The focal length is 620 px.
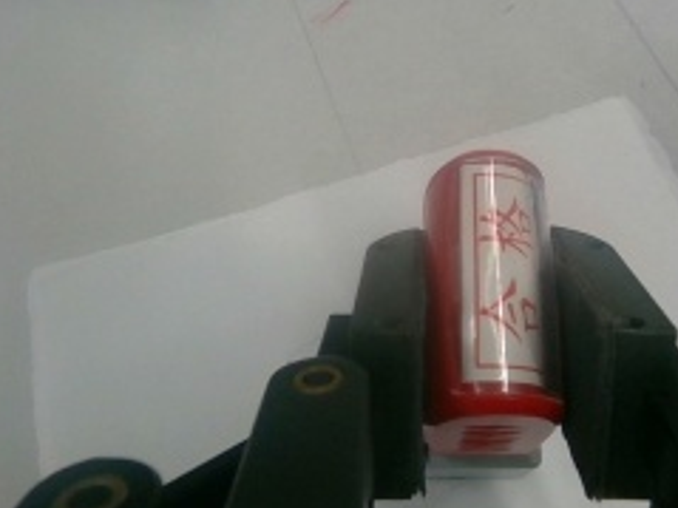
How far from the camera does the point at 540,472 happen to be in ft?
0.409

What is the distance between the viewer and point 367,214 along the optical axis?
0.501 feet

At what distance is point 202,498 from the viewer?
0.225 ft

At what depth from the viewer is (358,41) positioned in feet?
0.579

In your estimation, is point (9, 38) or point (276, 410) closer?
point (276, 410)

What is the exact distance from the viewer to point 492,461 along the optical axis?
0.096 meters

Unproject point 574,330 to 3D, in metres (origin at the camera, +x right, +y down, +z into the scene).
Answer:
(0.032, 0.010, 0.080)

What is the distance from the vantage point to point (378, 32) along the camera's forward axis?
0.177m

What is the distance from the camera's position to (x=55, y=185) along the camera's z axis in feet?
0.546

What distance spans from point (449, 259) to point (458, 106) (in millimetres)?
86

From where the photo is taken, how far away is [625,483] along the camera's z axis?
2.83 inches

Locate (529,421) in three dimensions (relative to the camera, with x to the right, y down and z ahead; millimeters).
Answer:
(26, 23, 81)

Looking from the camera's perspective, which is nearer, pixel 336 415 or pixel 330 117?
pixel 336 415

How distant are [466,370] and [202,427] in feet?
0.244

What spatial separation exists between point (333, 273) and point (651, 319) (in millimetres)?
87

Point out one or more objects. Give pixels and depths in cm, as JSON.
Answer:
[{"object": "red cylindrical stamp", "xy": [489, 290], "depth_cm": 8.6}]

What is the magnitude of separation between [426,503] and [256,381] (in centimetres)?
4.5

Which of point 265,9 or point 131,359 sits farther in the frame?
point 265,9
